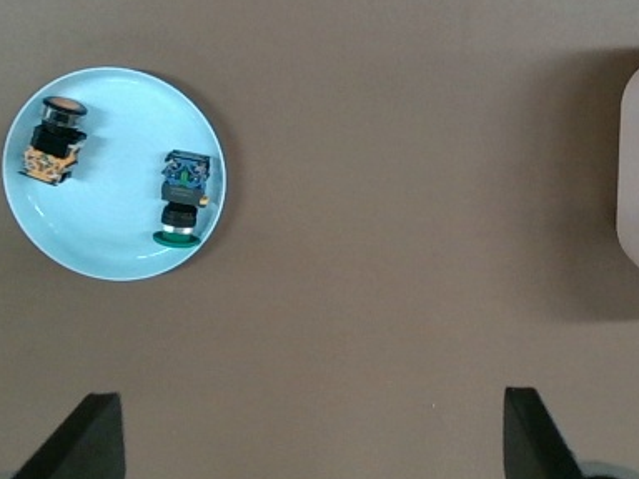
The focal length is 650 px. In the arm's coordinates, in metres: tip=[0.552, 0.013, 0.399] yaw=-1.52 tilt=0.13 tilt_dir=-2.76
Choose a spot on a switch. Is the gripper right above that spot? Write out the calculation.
Switch: pixel (54, 140)
Spot straight below the gripper: (325, 131)
Gap right in the picture ≈ -0.220 m
Gap up in the picture ≈ 0.004 m
Picture right, in the arm's axes = (cos(yaw), sin(yaw)) = (cos(-1.52), sin(-1.52)) = (0.051, -0.999)
Picture up, in the arm's axes = (-sin(yaw), cos(yaw)) = (0.999, 0.051)
Move = gap right × picture right + gap up × picture up = -0.220 × (0.051, -0.999) + 0.004 × (0.999, 0.051) = (-0.007, 0.220) m
New position = tip + move = (0.552, 0.013) + (-0.007, 0.220) = (0.545, 0.233) m
Distance to move = √((-0.007)² + 0.220²) = 0.220 m
Lined up (within 0.02 m)? 0.220 ≥ 0.02, so no
